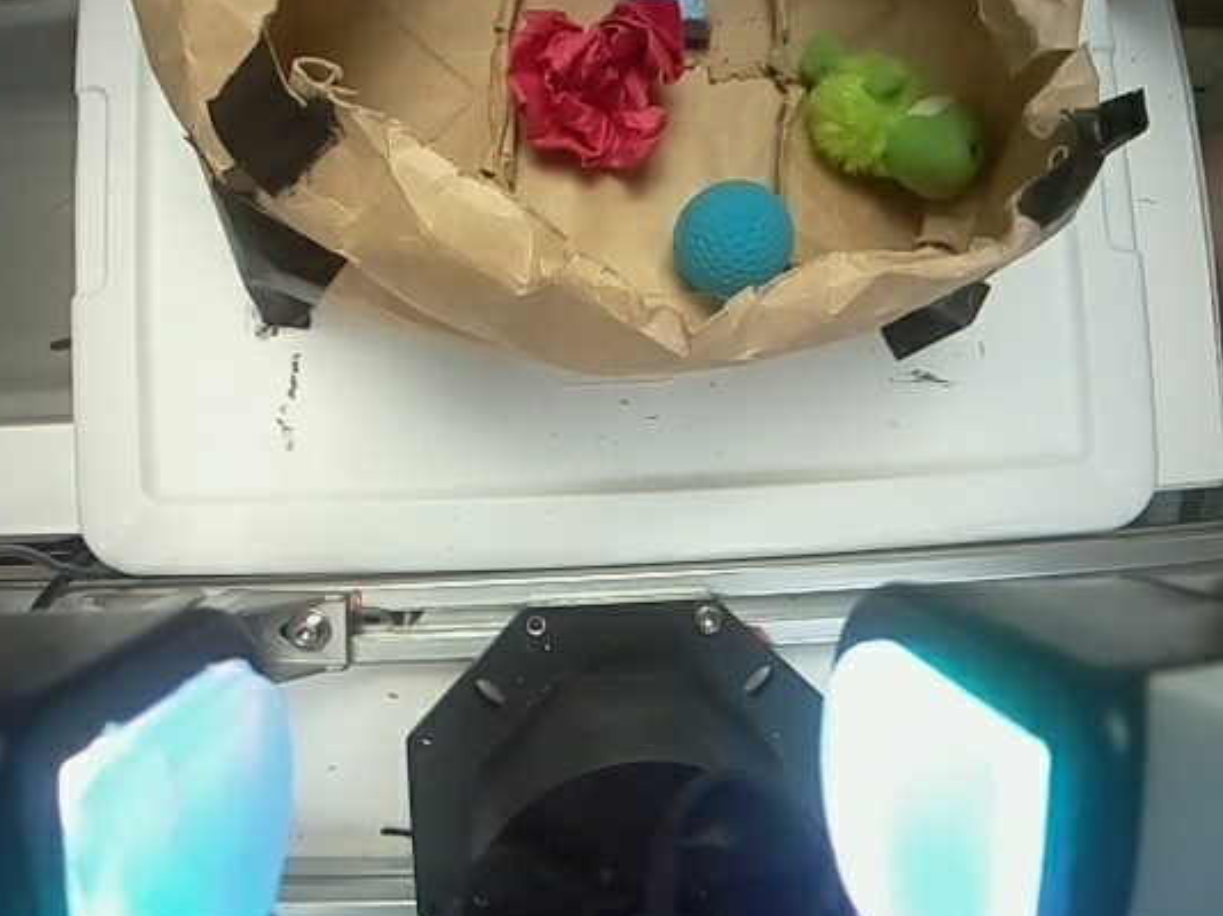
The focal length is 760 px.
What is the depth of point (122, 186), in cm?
27.6
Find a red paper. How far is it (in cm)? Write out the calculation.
Pixel: (580, 81)
Edges: (596, 26), (596, 166)
Size in the image = 166 − 26 = 140 px
Real size ≈ 4.7 cm
Distance = focal length × real size / size in the image = 760 × 4.7 / 140 = 25.5 cm
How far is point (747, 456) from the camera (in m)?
0.271
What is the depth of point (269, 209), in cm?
18.2
